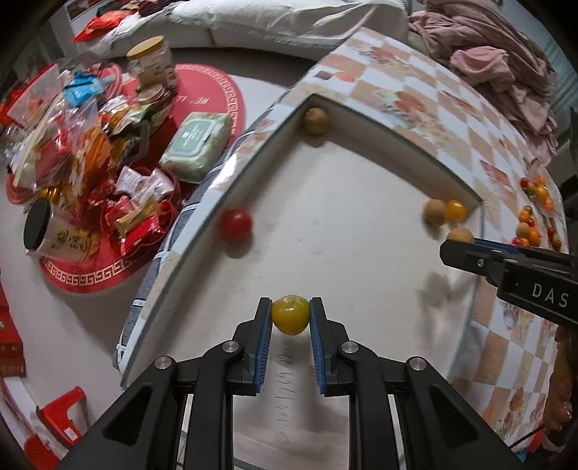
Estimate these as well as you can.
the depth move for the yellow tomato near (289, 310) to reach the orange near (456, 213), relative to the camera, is farther
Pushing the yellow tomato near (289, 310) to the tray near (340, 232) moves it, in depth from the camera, farther
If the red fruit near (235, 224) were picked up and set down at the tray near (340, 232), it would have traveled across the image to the right.
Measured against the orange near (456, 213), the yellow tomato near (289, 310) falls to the left in the image.
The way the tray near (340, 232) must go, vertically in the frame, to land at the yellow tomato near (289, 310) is down.
